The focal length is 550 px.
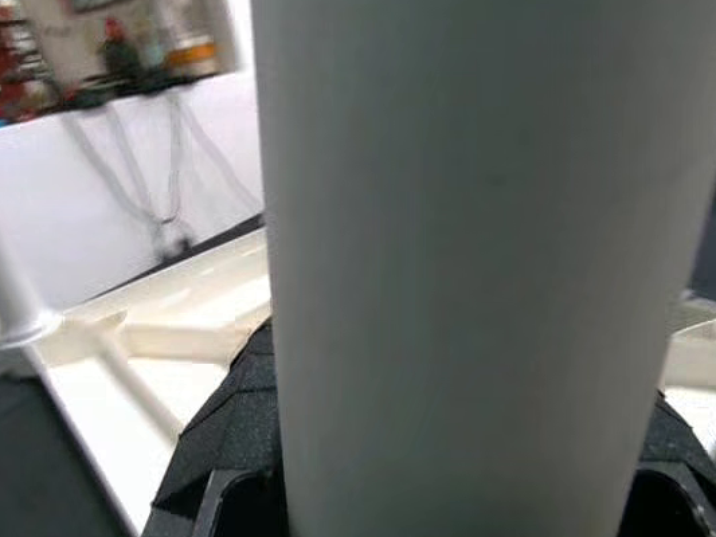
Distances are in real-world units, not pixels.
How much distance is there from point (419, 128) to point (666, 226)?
25 millimetres

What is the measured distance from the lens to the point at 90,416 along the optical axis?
1.281 feet

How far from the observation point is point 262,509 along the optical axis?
0.062 meters

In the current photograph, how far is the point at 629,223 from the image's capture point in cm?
4.8

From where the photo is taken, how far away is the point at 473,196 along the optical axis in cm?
4.7

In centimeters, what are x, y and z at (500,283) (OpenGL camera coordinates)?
(1.3, -0.1, -5.0)

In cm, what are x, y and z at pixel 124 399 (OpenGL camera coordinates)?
(-16.7, -9.4, -39.5)

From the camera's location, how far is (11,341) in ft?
1.694

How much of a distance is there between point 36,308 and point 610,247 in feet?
1.881

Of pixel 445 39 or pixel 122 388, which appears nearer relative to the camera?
pixel 445 39

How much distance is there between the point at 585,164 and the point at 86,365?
47.2 cm

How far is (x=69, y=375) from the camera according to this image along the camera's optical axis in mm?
445

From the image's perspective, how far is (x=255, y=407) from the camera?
0.233 feet

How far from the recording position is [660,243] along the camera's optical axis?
5.0 centimetres

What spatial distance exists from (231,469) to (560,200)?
0.150 ft

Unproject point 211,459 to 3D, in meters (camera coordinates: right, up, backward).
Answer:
(-0.017, -0.022, -0.064)

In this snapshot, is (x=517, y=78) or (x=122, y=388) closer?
(x=517, y=78)

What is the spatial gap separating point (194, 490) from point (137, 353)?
418 millimetres

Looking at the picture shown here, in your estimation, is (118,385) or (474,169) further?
(118,385)

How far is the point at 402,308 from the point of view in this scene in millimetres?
52
